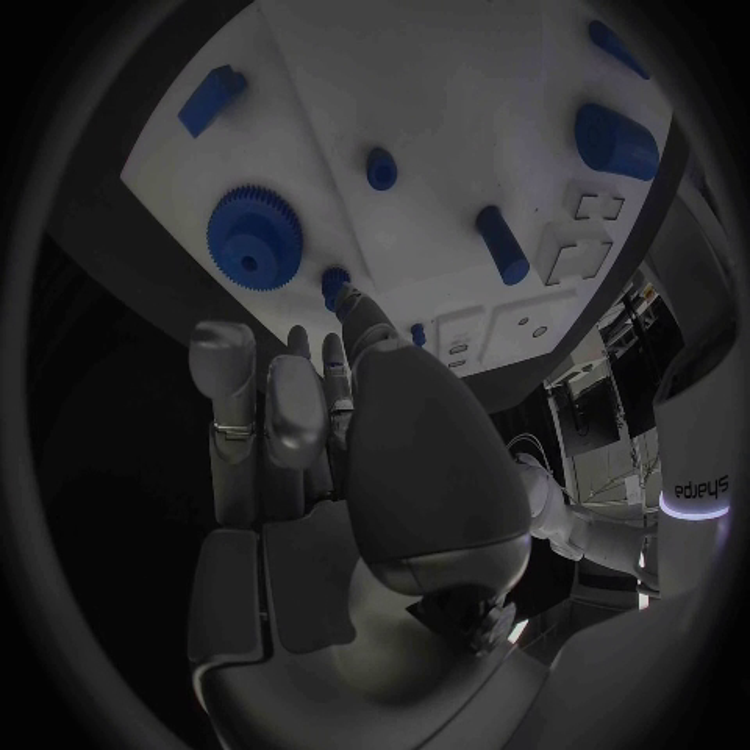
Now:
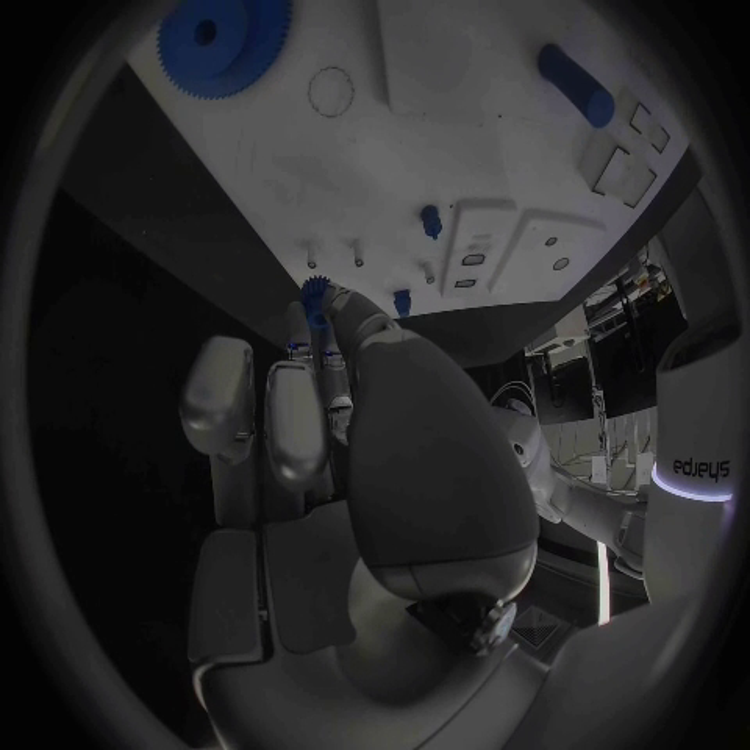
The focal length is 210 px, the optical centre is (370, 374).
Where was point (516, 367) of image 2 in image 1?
[537, 403]
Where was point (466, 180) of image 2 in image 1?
[440, 304]
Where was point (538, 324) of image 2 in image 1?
[538, 372]
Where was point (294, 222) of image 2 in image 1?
[320, 345]
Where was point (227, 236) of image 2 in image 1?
[271, 352]
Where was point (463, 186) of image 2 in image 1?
[438, 308]
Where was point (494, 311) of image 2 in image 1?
[491, 373]
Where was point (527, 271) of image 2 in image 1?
[509, 344]
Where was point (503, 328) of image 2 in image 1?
[505, 382]
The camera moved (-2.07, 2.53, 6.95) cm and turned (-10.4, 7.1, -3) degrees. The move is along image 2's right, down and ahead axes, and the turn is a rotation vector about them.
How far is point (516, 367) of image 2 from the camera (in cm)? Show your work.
Same point in image 1: (537, 403)
Lens distortion: too large to triangulate
Depth by eye ≈ 130.2 cm
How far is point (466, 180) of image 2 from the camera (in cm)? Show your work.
Same point in image 1: (440, 304)
Lens distortion: too large to triangulate
Depth by eye ≈ 11.5 cm
